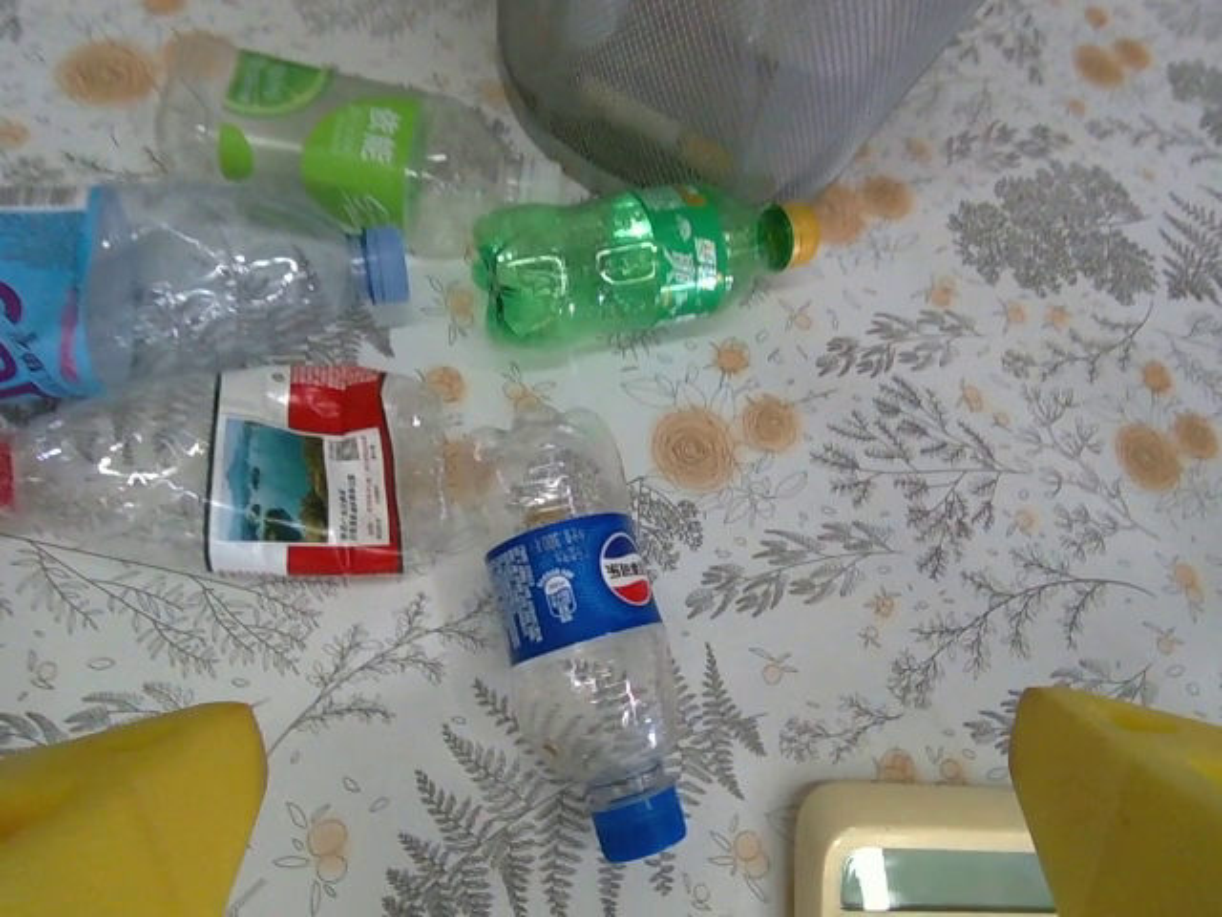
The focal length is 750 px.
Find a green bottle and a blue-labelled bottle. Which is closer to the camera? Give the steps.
Green bottle: at (638, 258), depth ~ 30.8 cm
Blue-labelled bottle: at (596, 702), depth ~ 24.3 cm
Comparison: 24.3 < 30.8
Answer: blue-labelled bottle
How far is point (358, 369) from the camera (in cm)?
29.4
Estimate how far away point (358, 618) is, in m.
0.286
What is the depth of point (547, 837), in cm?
27.3
